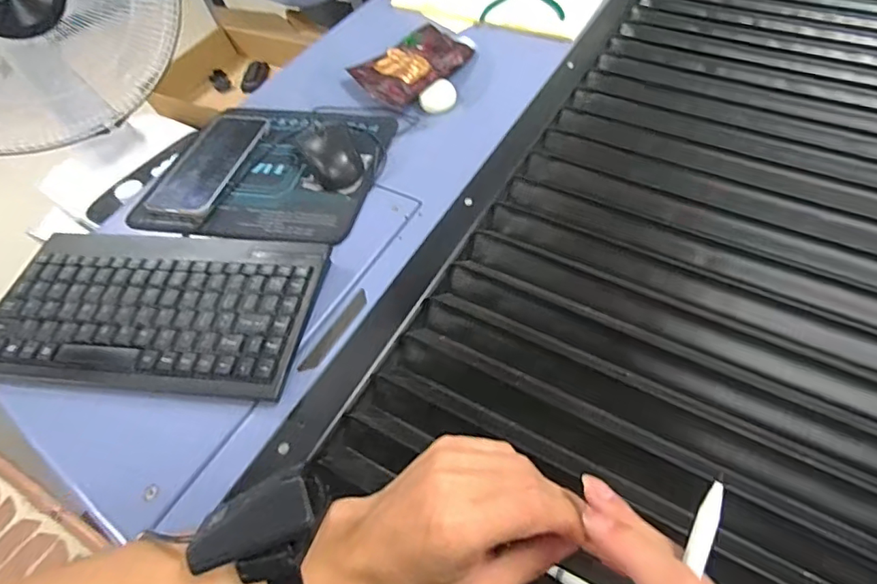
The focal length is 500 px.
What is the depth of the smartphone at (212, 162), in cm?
58.9
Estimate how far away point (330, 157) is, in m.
0.550
